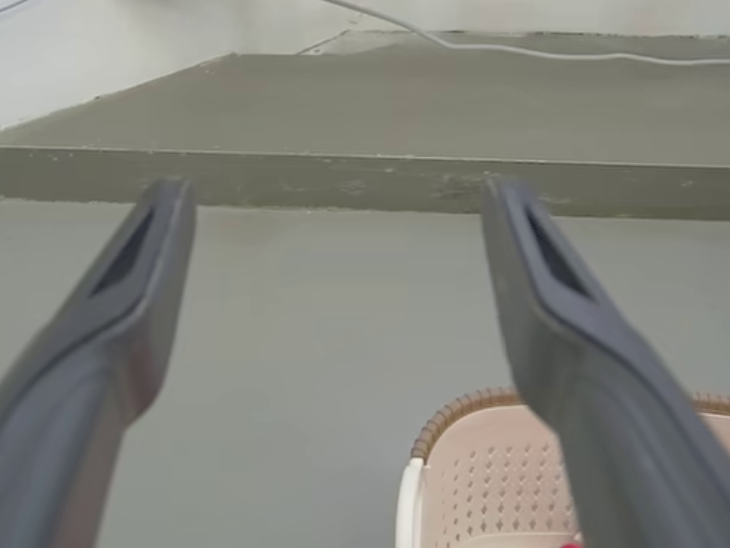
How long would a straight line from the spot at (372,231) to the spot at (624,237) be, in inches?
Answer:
10.8
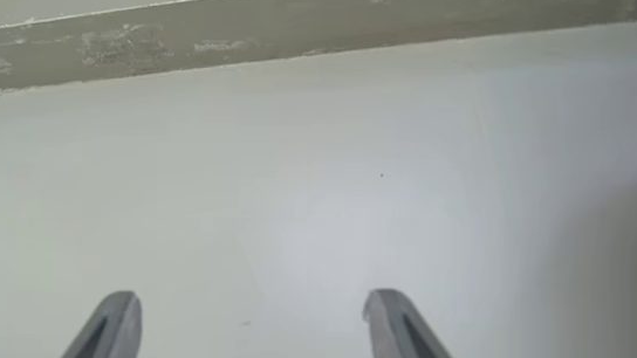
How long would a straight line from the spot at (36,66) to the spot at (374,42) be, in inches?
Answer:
12.5
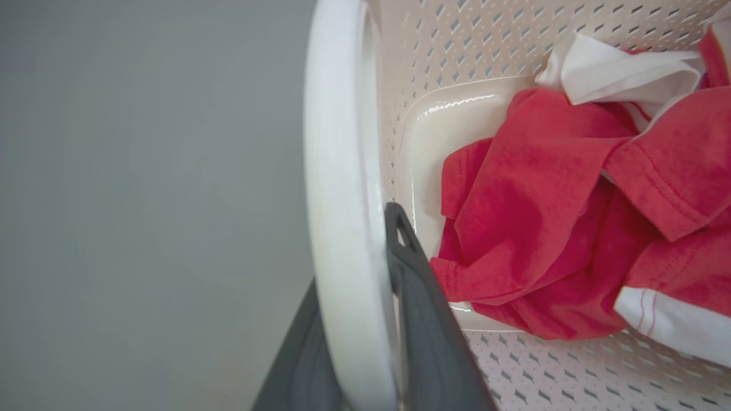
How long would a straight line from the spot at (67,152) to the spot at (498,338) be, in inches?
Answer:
23.6
